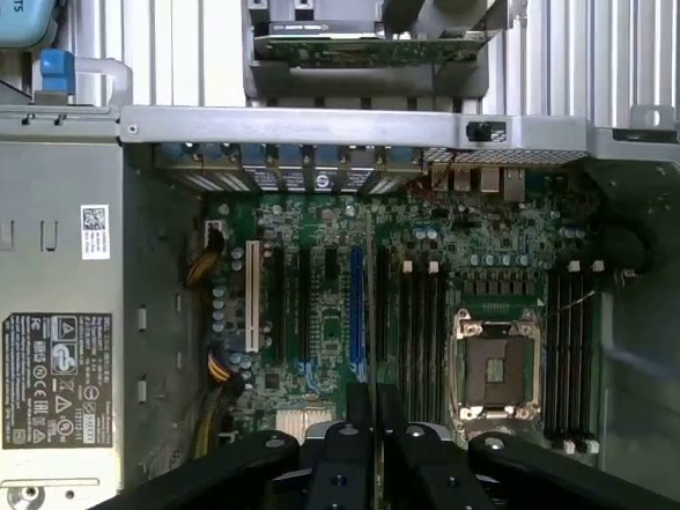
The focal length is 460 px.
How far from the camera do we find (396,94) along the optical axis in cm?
38.8

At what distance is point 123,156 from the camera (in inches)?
8.41

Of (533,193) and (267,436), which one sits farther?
(533,193)

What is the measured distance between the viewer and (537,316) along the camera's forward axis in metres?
0.378

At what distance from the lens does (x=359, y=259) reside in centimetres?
36.1

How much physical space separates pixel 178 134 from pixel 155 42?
219mm

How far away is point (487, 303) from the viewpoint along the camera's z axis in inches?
14.77

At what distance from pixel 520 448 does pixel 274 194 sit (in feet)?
0.969

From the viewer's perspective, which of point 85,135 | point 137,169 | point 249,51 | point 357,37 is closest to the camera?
point 85,135

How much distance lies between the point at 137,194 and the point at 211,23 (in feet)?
0.722

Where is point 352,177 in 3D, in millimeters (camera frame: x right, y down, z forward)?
(8, -49, 290)

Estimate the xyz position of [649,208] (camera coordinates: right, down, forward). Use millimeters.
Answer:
(225, -34, 330)

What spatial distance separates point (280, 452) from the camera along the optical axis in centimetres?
9.6

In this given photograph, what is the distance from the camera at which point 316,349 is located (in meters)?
0.368

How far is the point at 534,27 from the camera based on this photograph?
1.311ft

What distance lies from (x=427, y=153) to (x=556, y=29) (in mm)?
240

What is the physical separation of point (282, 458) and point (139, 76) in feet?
1.217

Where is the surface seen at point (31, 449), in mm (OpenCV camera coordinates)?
(-146, 92, 211)

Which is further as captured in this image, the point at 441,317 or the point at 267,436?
the point at 441,317

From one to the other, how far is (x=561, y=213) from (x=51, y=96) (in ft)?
1.195

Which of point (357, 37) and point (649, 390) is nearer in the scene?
point (357, 37)

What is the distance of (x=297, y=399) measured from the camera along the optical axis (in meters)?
0.367

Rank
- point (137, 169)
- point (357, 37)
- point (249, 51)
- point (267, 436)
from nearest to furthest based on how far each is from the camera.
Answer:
point (267, 436) → point (137, 169) → point (357, 37) → point (249, 51)
